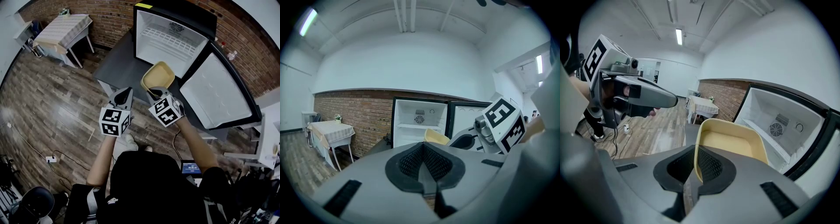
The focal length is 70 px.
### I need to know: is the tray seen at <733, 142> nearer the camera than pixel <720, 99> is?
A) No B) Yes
B)

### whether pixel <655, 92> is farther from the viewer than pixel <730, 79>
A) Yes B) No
B)

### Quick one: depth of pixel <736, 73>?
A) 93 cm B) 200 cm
A)

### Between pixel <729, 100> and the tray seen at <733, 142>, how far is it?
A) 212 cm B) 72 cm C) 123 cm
C)

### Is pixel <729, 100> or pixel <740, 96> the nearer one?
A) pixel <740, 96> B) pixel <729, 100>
A)

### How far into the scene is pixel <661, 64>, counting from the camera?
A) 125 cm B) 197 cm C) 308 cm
C)

